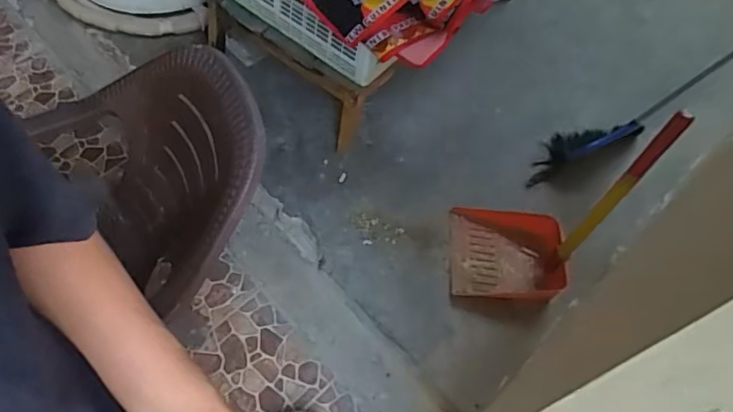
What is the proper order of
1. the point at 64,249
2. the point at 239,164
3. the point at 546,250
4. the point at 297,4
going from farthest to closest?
the point at 546,250 → the point at 297,4 → the point at 239,164 → the point at 64,249

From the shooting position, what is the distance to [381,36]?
1.258 metres

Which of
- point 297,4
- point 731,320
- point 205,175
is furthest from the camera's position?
point 297,4

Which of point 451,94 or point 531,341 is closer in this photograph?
point 531,341

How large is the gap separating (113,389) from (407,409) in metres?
1.126

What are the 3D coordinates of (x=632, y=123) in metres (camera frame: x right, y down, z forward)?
(0.775, -0.251, 1.796)

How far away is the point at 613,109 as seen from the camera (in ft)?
6.467

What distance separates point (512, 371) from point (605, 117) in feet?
3.107

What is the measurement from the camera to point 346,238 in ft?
5.294

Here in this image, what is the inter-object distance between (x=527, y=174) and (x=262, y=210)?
82.6 centimetres

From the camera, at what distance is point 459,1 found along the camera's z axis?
125.2 centimetres

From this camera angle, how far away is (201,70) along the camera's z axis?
1.052m

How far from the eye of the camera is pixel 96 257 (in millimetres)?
380

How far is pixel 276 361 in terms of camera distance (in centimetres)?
146.2

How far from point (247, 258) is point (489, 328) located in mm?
656

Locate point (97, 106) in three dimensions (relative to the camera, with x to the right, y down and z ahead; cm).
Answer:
(-61.8, -22.7, 121.9)

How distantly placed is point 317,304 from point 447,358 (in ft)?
1.136

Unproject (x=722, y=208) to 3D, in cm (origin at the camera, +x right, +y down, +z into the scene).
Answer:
(87.8, -0.2, 157.7)

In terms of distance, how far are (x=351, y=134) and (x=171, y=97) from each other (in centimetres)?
57.6

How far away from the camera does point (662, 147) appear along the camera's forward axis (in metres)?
1.202

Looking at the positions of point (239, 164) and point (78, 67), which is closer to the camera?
point (239, 164)

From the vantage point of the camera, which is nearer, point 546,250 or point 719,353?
point 719,353

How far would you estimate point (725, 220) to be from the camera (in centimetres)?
155.4
